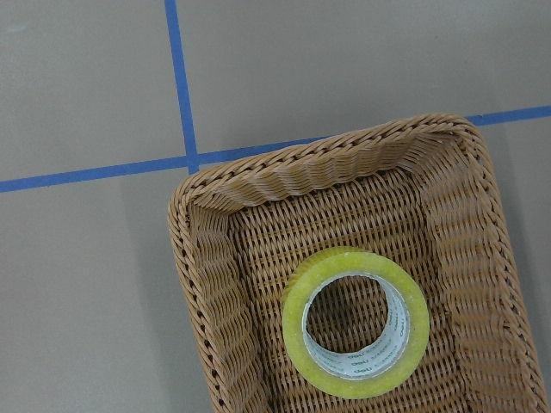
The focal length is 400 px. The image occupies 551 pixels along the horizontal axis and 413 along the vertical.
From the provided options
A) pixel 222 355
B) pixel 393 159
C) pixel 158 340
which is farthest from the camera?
pixel 158 340

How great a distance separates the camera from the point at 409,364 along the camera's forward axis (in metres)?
0.31

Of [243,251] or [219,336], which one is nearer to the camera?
[219,336]

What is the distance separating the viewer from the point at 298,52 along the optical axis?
14.71 inches

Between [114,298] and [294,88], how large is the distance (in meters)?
0.26

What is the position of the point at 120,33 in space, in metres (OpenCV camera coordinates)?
(-0.145, -0.163, 0.373)

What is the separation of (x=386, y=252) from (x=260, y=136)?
6.15 inches

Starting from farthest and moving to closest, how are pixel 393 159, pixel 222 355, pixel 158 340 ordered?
pixel 158 340 > pixel 393 159 > pixel 222 355

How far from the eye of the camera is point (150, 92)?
1.221 ft

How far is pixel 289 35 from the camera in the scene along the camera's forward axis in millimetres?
374

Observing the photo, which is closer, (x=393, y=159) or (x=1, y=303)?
(x=393, y=159)

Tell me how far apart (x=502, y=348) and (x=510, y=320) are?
2.7 cm

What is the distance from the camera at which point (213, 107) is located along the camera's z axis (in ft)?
1.22

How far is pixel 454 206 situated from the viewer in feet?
1.07

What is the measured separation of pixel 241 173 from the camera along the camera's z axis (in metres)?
0.30

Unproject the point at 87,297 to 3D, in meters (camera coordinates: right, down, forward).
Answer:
(-0.173, 0.082, 0.367)

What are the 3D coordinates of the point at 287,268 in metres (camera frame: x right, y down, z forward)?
(0.010, 0.053, 0.355)

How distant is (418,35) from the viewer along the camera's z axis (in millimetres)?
375

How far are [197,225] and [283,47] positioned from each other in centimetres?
18.7

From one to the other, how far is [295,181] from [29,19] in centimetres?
29.5

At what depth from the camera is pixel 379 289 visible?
356 mm

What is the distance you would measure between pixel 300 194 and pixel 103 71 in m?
0.22

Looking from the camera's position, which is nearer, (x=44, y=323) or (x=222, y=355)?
(x=222, y=355)
